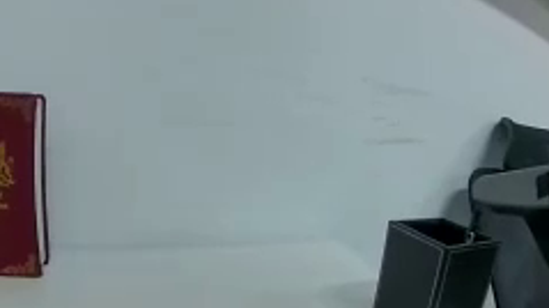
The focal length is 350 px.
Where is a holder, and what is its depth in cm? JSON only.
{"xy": [435, 281], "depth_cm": 31.2}
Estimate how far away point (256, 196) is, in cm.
57.1
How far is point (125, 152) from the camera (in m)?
0.465
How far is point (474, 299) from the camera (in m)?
0.341
